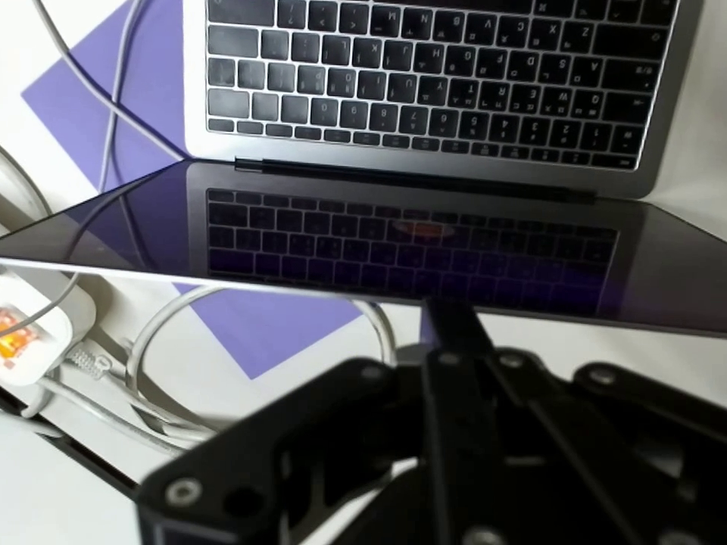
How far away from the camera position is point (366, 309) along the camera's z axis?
40.3cm

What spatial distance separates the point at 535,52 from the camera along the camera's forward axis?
337mm

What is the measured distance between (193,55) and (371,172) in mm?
133

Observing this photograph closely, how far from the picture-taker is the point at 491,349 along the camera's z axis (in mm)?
137

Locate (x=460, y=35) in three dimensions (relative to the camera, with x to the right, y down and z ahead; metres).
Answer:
(0.058, -0.142, 0.334)

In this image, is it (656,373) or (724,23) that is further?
(656,373)

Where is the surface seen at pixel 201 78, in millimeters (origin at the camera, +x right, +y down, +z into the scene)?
(-103, -123, 349)

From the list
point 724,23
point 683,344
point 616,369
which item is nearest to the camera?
point 616,369

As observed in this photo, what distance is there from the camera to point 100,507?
0.483 meters

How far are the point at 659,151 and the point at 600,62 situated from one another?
0.069 meters

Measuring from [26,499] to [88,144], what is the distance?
329 mm

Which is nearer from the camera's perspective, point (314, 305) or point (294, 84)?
point (294, 84)

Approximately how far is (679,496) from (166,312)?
1.269 feet

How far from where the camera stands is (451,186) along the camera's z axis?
1.183ft

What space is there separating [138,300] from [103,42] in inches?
7.10

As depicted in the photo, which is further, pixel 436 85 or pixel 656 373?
pixel 656 373

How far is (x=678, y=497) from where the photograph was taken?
78 millimetres

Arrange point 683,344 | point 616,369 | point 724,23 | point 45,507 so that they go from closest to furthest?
point 616,369 → point 724,23 → point 683,344 → point 45,507

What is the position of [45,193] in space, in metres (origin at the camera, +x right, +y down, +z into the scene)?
(-0.227, -0.056, 0.391)

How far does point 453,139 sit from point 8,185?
0.312 m

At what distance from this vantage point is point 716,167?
0.365 metres

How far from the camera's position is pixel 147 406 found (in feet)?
1.398

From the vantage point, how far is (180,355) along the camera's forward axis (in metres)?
0.430
